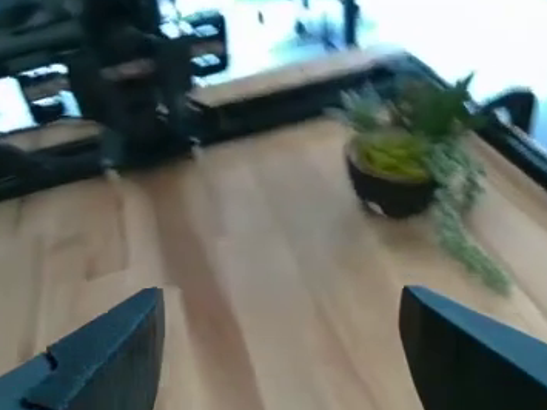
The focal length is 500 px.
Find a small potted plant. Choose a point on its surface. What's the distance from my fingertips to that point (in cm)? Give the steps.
Where the fingertips would meet: pixel (290, 307), depth ≈ 10.9 cm
Small potted plant: pixel (413, 171), depth ≈ 43.4 cm
Ahead = object depth - fingertip depth = 43.4 - 10.9 = 32.5 cm
Right of the fingertips ≈ 13.8 cm
Down from the fingertips ≈ -6.2 cm
Straight-line distance = √(ahead² + right² + down²) = √(32.5² + 13.8² + (-6.2)²) = 35.8 cm
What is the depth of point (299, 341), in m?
0.397
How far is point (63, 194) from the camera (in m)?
0.610
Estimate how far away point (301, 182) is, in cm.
55.5
